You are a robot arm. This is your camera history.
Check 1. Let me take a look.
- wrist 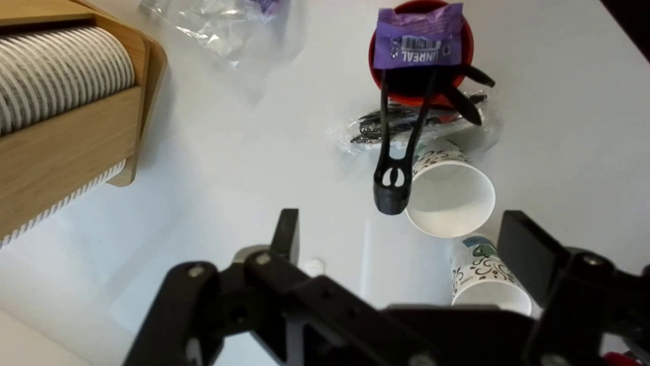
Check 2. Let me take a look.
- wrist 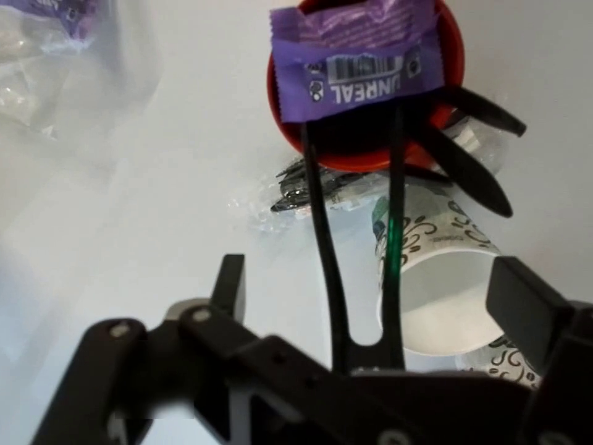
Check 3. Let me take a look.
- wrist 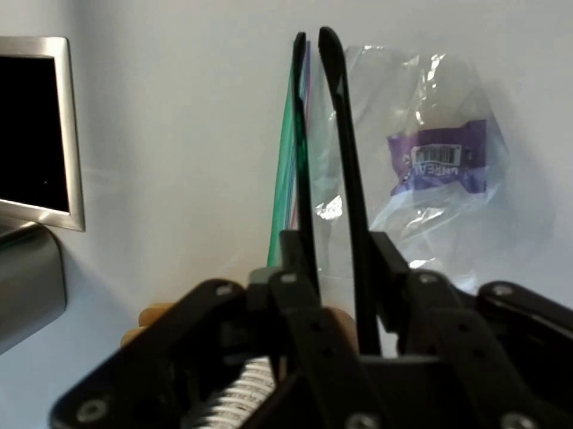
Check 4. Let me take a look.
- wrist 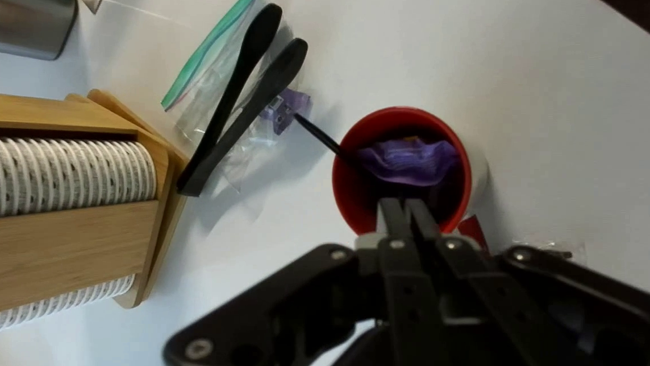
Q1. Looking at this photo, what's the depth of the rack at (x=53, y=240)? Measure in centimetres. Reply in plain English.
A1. Measured from the camera, the rack at (x=53, y=240) is 38.7 centimetres away.

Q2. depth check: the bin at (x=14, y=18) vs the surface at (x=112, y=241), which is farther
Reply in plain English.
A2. Between the bin at (x=14, y=18) and the surface at (x=112, y=241), the object deeper in the scene is the bin at (x=14, y=18).

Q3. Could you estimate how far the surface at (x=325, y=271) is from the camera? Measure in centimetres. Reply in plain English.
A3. From the viewpoint of this photo, the surface at (x=325, y=271) is 11.2 centimetres away.

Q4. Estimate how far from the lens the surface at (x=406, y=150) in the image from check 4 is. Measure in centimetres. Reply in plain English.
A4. From where the picture was taken, the surface at (x=406, y=150) in the image from check 4 is about 26.7 centimetres away.

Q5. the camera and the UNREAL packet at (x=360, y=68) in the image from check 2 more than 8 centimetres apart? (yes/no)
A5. yes

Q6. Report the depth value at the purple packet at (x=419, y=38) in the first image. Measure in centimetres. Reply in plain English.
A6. The purple packet at (x=419, y=38) in the first image sits 30.5 centimetres from the camera.

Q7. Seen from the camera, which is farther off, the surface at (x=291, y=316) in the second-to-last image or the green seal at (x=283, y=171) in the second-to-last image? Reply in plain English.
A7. Given the surface at (x=291, y=316) in the second-to-last image and the green seal at (x=283, y=171) in the second-to-last image, the farther one from the lens is the green seal at (x=283, y=171) in the second-to-last image.

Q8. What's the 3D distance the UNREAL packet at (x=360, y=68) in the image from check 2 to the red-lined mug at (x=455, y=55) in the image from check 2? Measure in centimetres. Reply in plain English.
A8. The segment joining the UNREAL packet at (x=360, y=68) in the image from check 2 and the red-lined mug at (x=455, y=55) in the image from check 2 has a length of 4.3 centimetres.

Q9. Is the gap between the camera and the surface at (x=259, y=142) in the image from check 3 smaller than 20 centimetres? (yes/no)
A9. no

